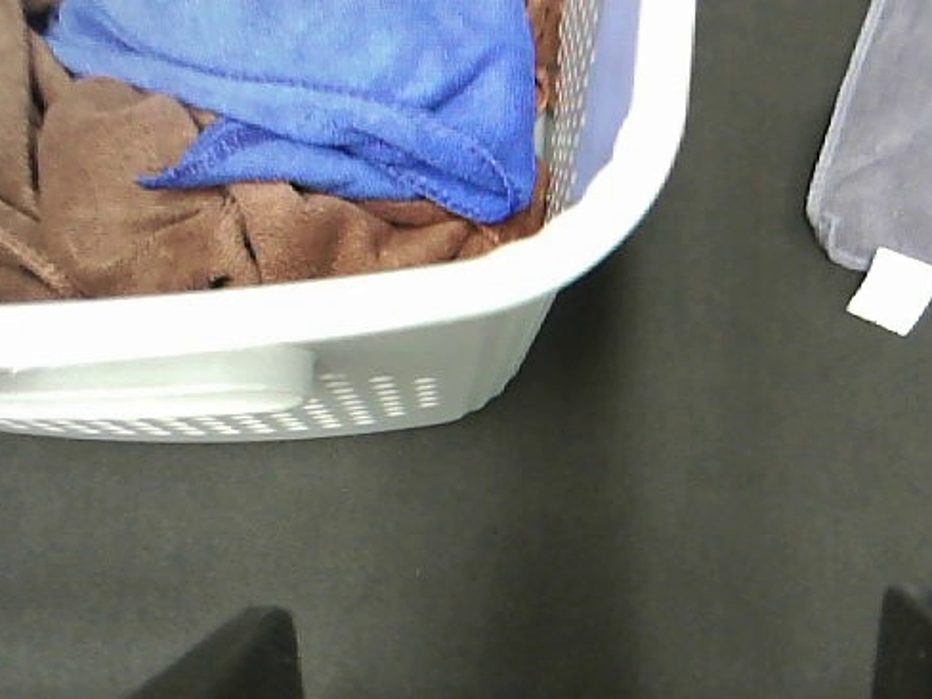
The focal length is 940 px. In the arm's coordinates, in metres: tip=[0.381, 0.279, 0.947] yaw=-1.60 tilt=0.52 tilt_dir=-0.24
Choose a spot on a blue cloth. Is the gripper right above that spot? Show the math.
Blue cloth: at (398, 100)
Where the gripper would land: (490, 595)
Error right in the image ≈ -0.036 m
Error up in the image ≈ 0.152 m
Image right, in the arm's axes = (cos(yaw), sin(yaw)) = (cos(-1.60), sin(-1.60)) = (-0.029, -1.000)
Image up, in the arm's axes = (-sin(yaw), cos(yaw)) = (1.000, -0.029)
Move = error right × image right + error up × image up = -0.036 × (-0.029, -1.000) + 0.152 × (1.000, -0.029) = (0.153, 0.032) m
Goal = tip + move = (0.381, 0.279) + (0.153, 0.032) = (0.534, 0.311) m
Distance to move = √(0.153² + 0.032²) = 0.156 m
Lined up (within 0.02 m)? 0.156 ≥ 0.02, so no
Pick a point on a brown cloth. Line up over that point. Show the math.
Brown cloth: at (67, 224)
Where the gripper would land: (490, 595)
Error right in the image ≈ -0.124 m
Error up in the image ≈ 0.103 m
Image right, in the arm's axes = (cos(yaw), sin(yaw)) = (cos(-1.60), sin(-1.60)) = (-0.029, -1.000)
Image up, in the arm's axes = (-sin(yaw), cos(yaw)) = (1.000, -0.029)
Move = error right × image right + error up × image up = -0.124 × (-0.029, -1.000) + 0.103 × (1.000, -0.029) = (0.107, 0.121) m
Goal = tip + move = (0.381, 0.279) + (0.107, 0.121) = (0.488, 0.400) m
Distance to move = √(0.107² + 0.121²) = 0.162 m
Already lined up (within 0.02 m)? 0.162 ≥ 0.02, so no
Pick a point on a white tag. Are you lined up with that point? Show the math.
White tag: at (898, 287)
Where the gripper would land: (490, 595)
Error right in the image ≈ 0.157 m
Error up in the image ≈ 0.122 m
Image right, in the arm's axes = (cos(yaw), sin(yaw)) = (cos(-1.60), sin(-1.60)) = (-0.029, -1.000)
Image up, in the arm's axes = (-sin(yaw), cos(yaw)) = (1.000, -0.029)
Move = error right × image right + error up × image up = 0.157 × (-0.029, -1.000) + 0.122 × (1.000, -0.029) = (0.117, -0.161) m
Goal = tip + move = (0.381, 0.279) + (0.117, -0.161) = (0.498, 0.118) m
Distance to move = √(0.117² + (-0.161)²) = 0.199 m
Lined up (within 0.02 m)? 0.199 ≥ 0.02, so no
